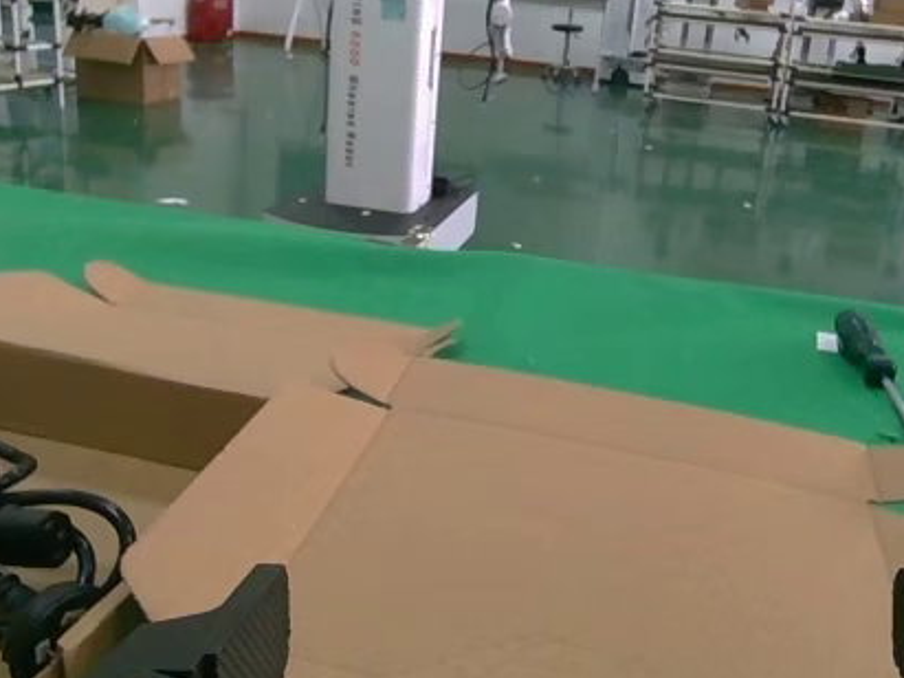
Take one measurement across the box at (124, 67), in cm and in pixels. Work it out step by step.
Real size ≈ 61.1 cm
Edge pixels: (79, 65), (184, 71)
Size in the image = √((184 − 79)² + (71 − 65)²) = 105 px
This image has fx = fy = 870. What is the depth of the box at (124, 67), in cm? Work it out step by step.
Depth = focal length × real size ÷ size in the image = 870 × 61.1 ÷ 105 = 506.3 cm
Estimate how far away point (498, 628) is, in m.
0.327
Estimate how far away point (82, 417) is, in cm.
47.1
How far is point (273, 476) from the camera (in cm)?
37.9
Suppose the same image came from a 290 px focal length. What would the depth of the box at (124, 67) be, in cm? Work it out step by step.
Depth = focal length × real size ÷ size in the image = 290 × 61.1 ÷ 105 = 168.8 cm
